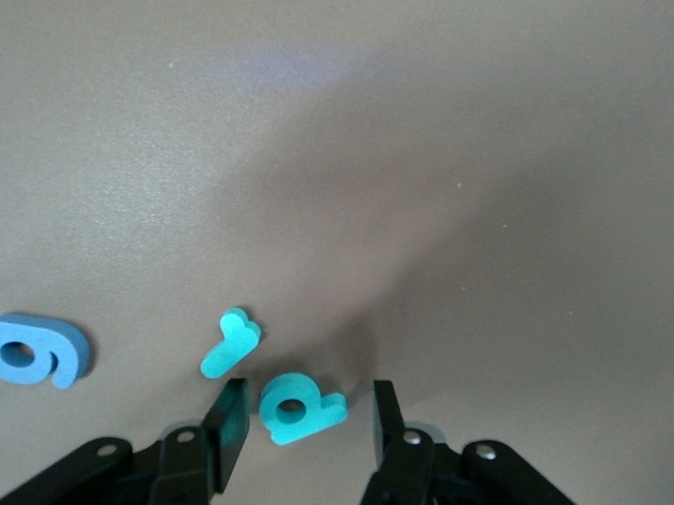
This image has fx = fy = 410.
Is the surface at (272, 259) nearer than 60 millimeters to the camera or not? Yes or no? No.
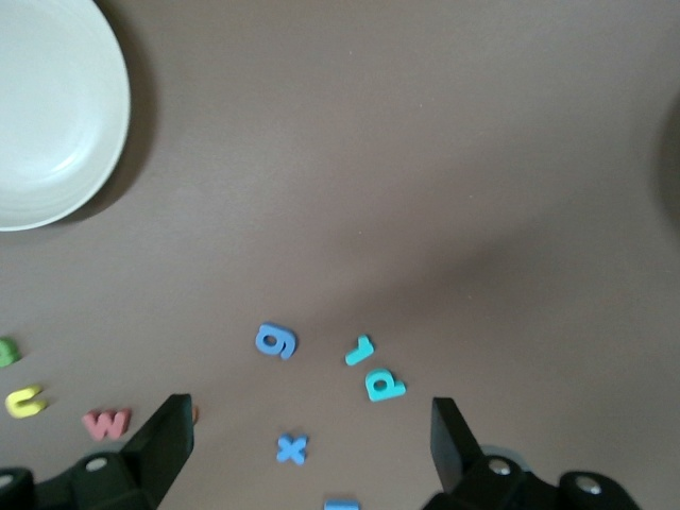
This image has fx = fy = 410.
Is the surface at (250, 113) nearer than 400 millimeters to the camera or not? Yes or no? Yes.
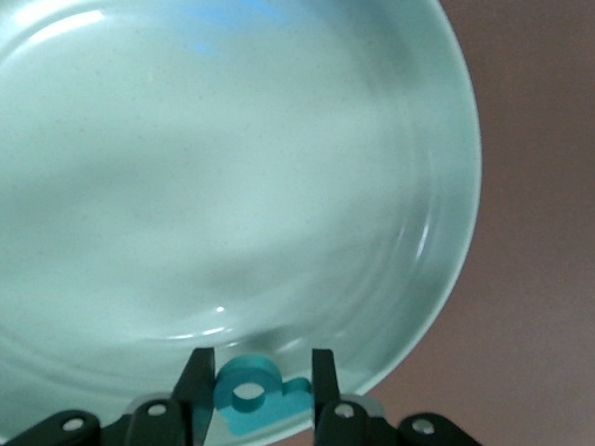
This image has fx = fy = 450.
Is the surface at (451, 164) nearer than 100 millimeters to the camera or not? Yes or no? No.
